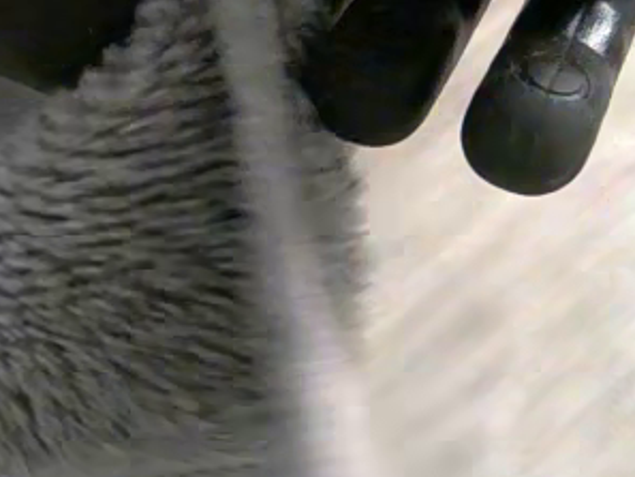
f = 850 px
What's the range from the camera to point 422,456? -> 52.6 cm
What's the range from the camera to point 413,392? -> 53.5 cm
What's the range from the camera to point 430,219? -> 55.8 cm
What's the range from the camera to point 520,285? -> 54.2 cm
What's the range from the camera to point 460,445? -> 52.5 cm
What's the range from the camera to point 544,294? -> 53.9 cm
